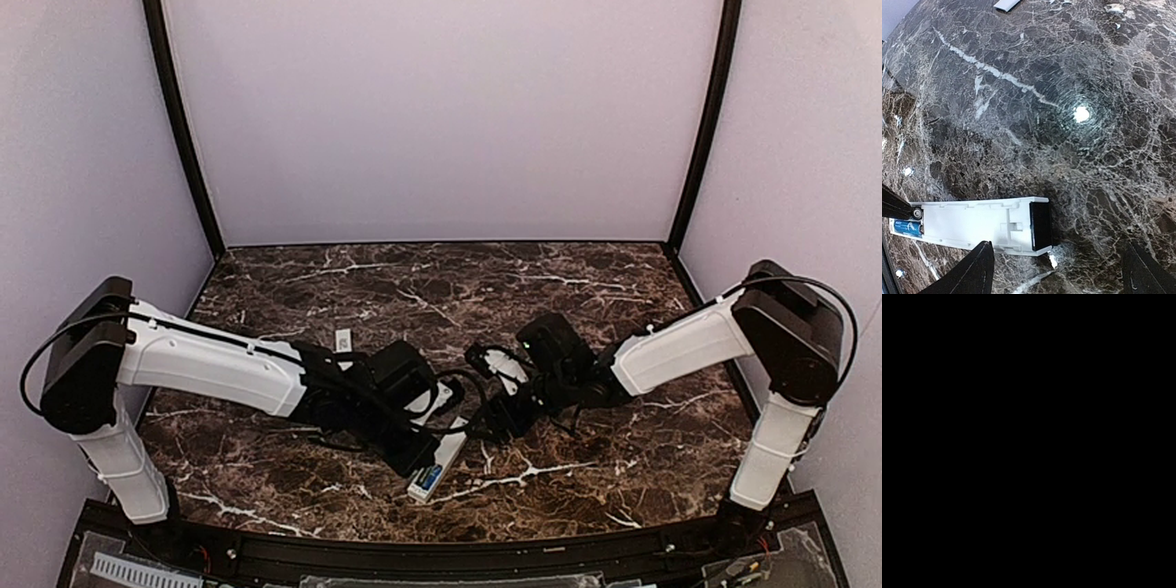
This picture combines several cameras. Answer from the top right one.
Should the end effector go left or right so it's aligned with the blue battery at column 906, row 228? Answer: left
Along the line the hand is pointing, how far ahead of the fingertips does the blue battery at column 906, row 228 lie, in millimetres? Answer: ~23 millimetres
